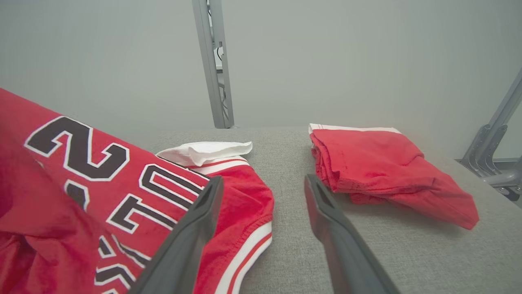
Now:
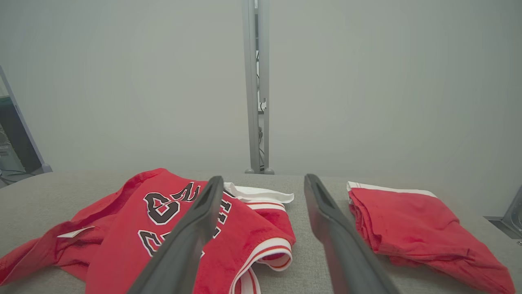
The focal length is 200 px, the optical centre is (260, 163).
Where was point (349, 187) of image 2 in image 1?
[310, 129]
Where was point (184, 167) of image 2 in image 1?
[139, 132]
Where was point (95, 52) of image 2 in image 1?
out of view
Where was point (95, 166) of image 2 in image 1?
hidden
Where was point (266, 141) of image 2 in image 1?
[228, 96]
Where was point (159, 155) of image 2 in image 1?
[107, 121]
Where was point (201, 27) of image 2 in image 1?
out of view
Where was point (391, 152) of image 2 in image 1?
[359, 100]
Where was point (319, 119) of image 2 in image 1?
[284, 66]
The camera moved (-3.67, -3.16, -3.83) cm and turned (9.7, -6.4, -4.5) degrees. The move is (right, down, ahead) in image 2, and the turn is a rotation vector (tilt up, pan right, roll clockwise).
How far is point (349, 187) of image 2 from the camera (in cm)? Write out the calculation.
In image 1: (310, 129)
Lens distortion: small
With the camera's turn undone = (310, 129) rotated by (-9.7, 6.4, 4.5) degrees = (335, 168)
Disparity in y = 168 - 187 = -19 px
Pixels from centre = 168 - 163 = 5 px
Depth = (focal length * move down - pixels from centre * move ahead) / disparity = (200 * (-3.16) - 5 * (-3.83)) / (-19) = (-632 - (-19.15)) / (-19) = -612.85 / (-19) = 32.3 cm
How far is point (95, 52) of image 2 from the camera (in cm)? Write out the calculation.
In image 1: out of view, so can't triangulate
Depth ≈ 65.0 cm
